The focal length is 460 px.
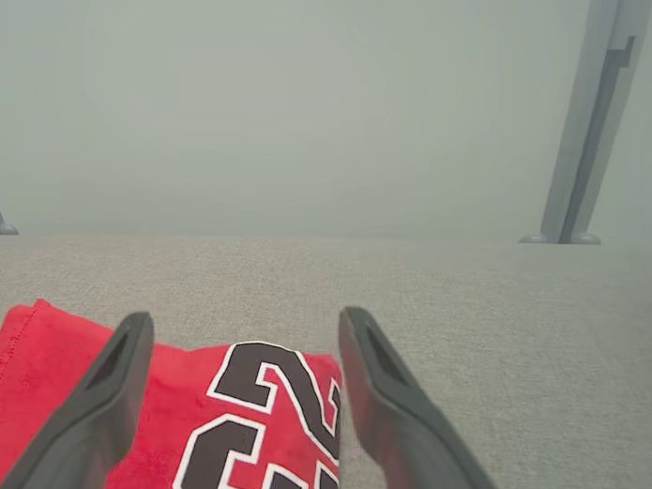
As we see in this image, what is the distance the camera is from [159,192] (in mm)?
781

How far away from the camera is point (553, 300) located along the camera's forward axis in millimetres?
353

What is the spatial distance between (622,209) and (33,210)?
984 millimetres

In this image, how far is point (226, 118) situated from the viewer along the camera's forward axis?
0.72 m

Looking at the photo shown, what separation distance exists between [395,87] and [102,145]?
0.48 meters

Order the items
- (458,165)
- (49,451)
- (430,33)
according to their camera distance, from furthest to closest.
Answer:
1. (458,165)
2. (430,33)
3. (49,451)

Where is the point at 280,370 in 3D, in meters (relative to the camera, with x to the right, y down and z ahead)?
(-0.021, 0.057, 0.205)

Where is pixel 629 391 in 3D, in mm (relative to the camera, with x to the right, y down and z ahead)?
(162, 80, 273)

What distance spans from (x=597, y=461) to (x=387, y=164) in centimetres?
54.8

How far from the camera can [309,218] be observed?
781 mm

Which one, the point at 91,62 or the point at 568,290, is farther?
the point at 91,62

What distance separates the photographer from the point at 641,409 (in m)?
0.26

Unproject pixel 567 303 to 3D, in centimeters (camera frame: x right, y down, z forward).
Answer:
(16.4, 4.2, 35.1)

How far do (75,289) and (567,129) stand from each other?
2.141 ft

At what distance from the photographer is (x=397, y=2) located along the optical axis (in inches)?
25.10

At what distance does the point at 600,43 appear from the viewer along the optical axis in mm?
647

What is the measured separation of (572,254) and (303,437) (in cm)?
32.6

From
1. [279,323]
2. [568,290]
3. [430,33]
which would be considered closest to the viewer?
[279,323]

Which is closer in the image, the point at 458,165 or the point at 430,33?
the point at 430,33

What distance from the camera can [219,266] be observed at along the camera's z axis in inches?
15.68

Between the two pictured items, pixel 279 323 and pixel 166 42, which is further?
pixel 166 42

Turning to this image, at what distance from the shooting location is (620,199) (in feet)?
2.40

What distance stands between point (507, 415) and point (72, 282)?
338mm
